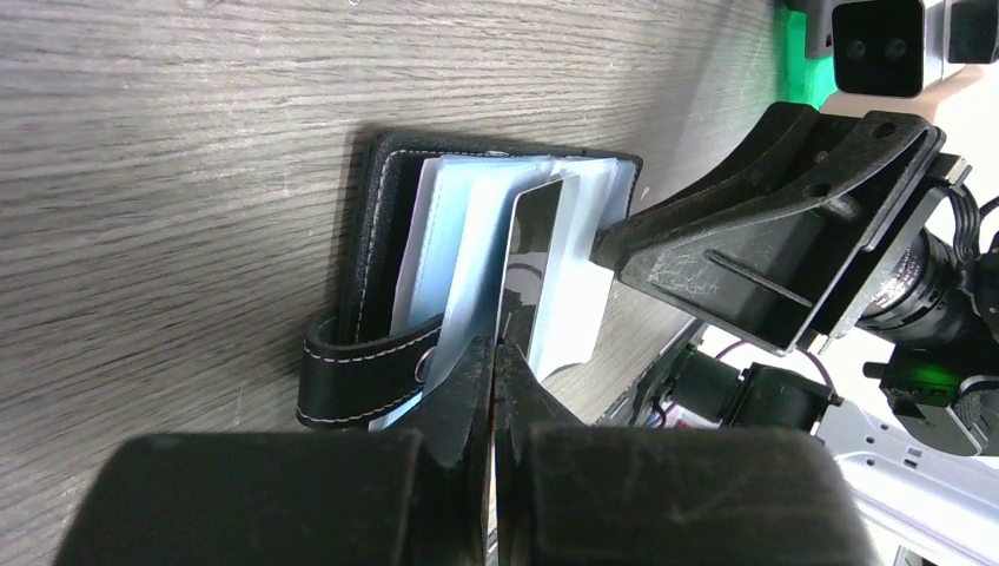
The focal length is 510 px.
* **end effector lateral offset to the card holder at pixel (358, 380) (cm; use signs: + is right):** -2.8
